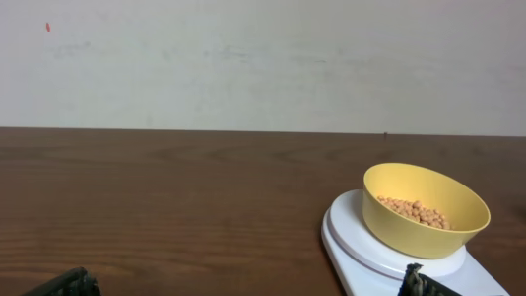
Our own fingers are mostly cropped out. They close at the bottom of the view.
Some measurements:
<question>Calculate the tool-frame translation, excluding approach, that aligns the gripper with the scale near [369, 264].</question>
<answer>right by 11.2 cm / down by 13.3 cm</answer>
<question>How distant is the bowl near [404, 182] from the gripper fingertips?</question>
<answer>about 32.6 cm</answer>
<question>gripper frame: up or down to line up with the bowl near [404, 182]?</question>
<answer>down</answer>
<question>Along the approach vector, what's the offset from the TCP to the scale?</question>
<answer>about 16.3 cm</answer>
